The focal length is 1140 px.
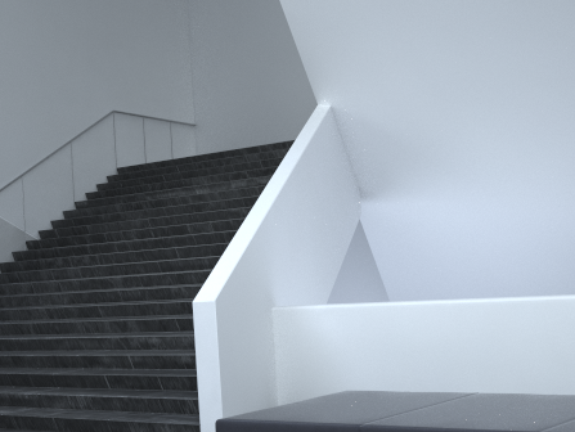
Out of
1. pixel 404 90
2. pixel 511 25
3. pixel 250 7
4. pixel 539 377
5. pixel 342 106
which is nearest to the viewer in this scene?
pixel 539 377

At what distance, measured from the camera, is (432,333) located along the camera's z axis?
1098 centimetres

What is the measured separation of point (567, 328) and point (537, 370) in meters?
0.50

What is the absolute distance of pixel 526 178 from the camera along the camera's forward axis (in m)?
15.0

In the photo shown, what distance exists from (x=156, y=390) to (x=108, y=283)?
3.86 m

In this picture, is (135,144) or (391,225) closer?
(391,225)

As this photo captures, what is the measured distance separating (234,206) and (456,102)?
4102mm

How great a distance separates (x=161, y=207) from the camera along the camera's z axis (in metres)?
17.9

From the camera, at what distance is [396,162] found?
53.8 feet

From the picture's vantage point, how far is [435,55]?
13.8 meters

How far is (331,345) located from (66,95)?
10.3 m

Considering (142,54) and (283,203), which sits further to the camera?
(142,54)

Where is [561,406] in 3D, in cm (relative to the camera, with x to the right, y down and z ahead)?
(166, 115, 704)

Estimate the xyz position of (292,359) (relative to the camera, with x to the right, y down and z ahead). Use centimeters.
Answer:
(5, 149, 1207)

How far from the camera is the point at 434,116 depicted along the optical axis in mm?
14922

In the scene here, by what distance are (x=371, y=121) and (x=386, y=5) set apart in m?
2.62

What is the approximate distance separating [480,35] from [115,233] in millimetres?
7017

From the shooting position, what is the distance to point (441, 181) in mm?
16190

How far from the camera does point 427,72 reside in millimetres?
14186

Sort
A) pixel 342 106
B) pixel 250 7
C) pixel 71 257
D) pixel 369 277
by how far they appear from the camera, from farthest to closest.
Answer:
pixel 250 7, pixel 369 277, pixel 71 257, pixel 342 106

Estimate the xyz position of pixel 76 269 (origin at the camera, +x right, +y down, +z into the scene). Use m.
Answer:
(-3.03, 0.76, 16.46)

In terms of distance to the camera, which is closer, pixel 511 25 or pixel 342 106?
pixel 511 25

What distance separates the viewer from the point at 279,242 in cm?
1278
